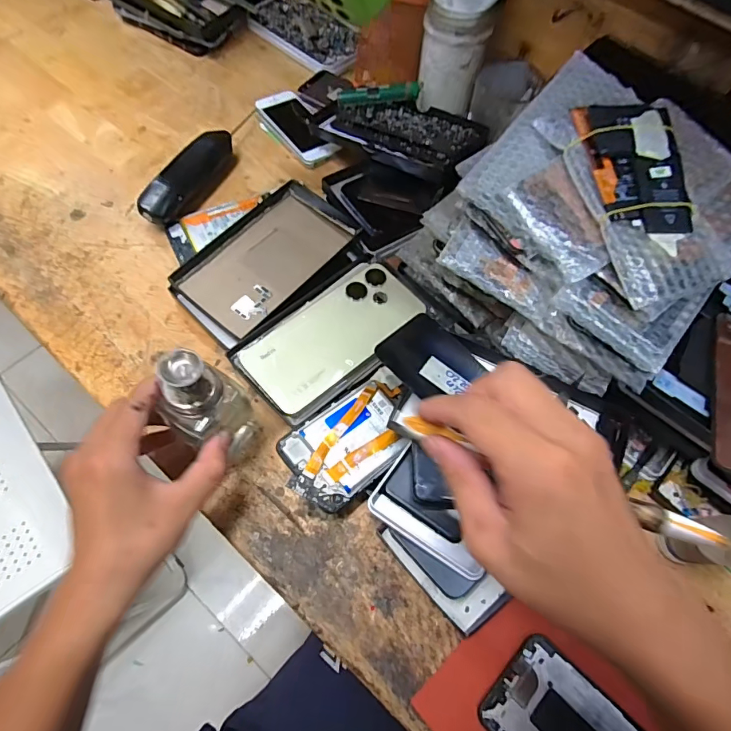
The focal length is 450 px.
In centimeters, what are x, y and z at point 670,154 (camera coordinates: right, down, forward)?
(20.5, -14.0, 32.4)

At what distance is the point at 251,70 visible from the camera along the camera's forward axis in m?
0.642

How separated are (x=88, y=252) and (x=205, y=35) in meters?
0.344

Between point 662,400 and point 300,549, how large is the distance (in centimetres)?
30.8

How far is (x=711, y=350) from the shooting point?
14.58 inches

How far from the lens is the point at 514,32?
53.0 cm

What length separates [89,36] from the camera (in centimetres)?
66.7

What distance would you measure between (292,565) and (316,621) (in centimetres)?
4.6

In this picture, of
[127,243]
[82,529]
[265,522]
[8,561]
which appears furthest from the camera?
[8,561]

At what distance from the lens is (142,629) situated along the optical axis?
0.883 meters

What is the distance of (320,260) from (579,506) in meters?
0.356

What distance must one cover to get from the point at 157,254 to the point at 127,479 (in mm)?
297

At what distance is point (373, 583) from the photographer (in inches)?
13.48

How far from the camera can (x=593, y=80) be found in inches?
14.87

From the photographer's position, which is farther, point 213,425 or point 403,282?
point 403,282

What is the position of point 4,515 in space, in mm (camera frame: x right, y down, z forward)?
(-519, 218, 625)

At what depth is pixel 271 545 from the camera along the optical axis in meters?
0.353

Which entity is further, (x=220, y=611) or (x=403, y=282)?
(x=220, y=611)

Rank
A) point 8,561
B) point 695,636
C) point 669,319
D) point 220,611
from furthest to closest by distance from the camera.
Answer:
point 220,611
point 8,561
point 669,319
point 695,636

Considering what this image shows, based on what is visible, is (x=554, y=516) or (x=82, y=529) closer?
(x=554, y=516)

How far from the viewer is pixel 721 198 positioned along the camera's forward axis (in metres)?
0.354

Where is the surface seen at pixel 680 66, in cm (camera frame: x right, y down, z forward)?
(28.4, -26.5, 44.2)

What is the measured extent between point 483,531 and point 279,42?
2.311 feet
